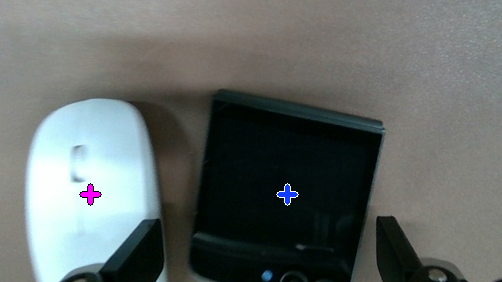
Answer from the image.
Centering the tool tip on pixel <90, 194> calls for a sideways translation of 7.4 cm left.
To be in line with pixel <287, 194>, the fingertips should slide 0.8 cm right.
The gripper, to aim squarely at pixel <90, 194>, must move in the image up.
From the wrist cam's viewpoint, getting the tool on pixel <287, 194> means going up.
